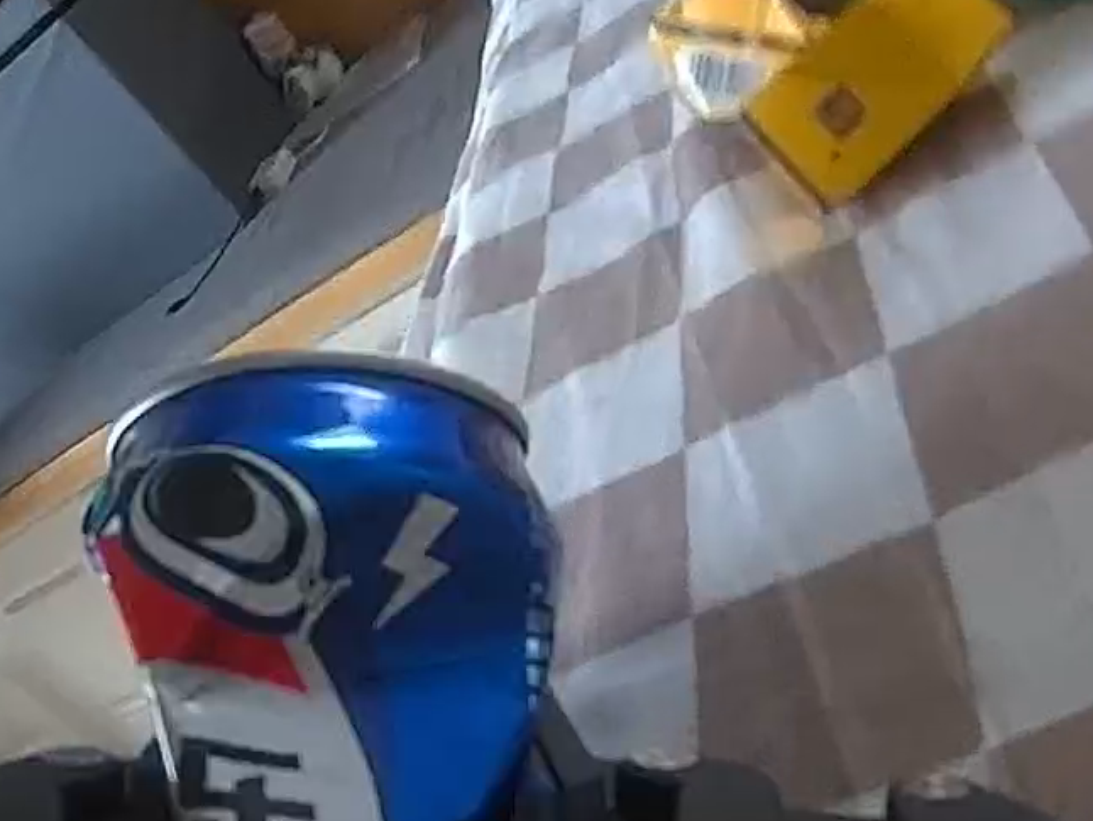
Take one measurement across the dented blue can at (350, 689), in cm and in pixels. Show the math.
Actual size: about 3.6 cm
Opposite edges: (154, 731), (552, 648)
Size in pixels = sqrt((552 - 154)^2 + (731 - 648)^2) = 407 px
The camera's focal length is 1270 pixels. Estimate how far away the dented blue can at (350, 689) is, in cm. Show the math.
Distance from the camera = focal length * actual size / size in pixels = 1270 * 3.6 / 407 = 11.2 cm
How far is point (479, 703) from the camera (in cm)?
10.6
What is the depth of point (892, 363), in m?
0.18
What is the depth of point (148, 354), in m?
1.34
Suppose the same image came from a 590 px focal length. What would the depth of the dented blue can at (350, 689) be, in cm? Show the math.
Distance from the camera = focal length * actual size / size in pixels = 590 * 3.6 / 407 = 5.2 cm
